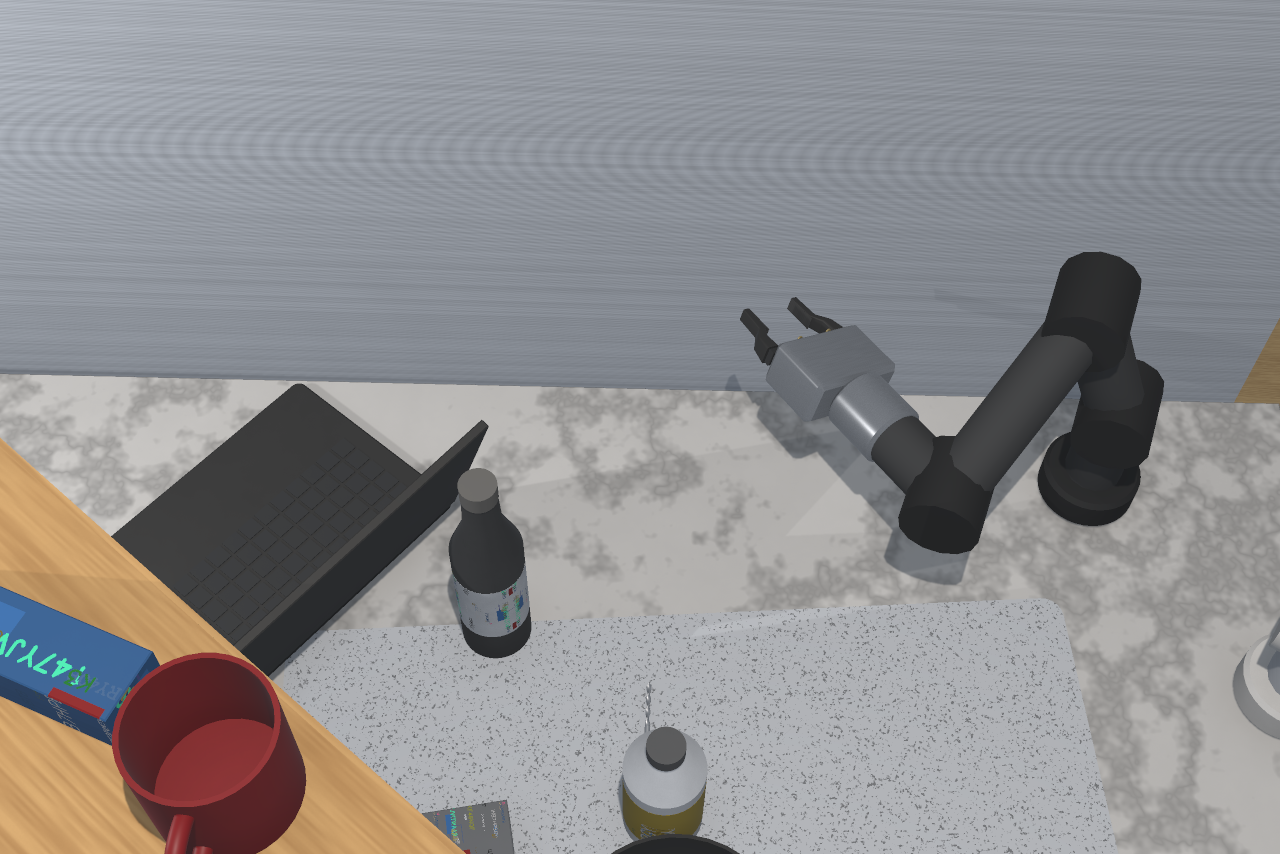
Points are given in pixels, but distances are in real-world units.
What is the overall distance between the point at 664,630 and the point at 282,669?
33.0cm

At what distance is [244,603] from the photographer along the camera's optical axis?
4.579 feet

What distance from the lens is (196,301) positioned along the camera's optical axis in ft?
5.222

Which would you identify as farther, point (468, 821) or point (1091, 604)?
point (1091, 604)

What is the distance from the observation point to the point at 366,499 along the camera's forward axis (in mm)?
1457

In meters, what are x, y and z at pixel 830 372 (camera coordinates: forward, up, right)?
(1.361, 0.046, 0.161)

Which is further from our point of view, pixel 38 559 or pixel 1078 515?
pixel 1078 515

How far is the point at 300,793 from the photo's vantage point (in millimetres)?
834

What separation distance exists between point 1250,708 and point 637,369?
675 millimetres

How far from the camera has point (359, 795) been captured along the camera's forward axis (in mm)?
842

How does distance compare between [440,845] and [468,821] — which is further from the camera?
[468,821]

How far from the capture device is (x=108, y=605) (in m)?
0.905

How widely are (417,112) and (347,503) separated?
35.6 centimetres

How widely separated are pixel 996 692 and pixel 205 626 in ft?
2.394

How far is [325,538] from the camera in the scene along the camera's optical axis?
1433 mm

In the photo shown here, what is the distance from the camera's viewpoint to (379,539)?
1.292 m

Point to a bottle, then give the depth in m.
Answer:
(489, 570), 1.262 m

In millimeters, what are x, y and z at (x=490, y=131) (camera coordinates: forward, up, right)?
(1389, 256, -129)
